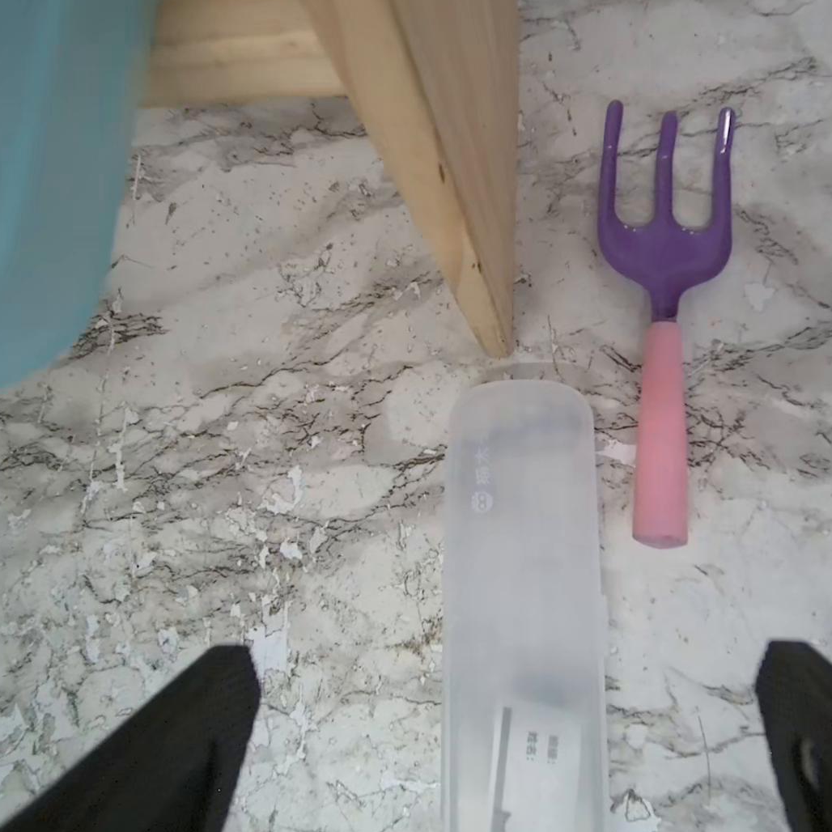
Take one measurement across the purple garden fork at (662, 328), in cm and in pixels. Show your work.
Actual span ≈ 21.2 cm
Opposite edges: (658, 546), (666, 113)
Span in pixels = sqrt((666 - 658)^2 + (546 - 113)^2) = 433 px
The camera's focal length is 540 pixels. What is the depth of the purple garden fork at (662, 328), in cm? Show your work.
Distance from the camera = focal length * actual span / span in pixels = 540 * 21.2 / 433 = 26.4 cm
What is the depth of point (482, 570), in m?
0.263
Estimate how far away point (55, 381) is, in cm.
32.4
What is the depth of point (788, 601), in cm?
25.8
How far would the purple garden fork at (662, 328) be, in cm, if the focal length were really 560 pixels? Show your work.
Distance from the camera = focal length * actual span / span in pixels = 560 * 21.2 / 433 = 27.4 cm
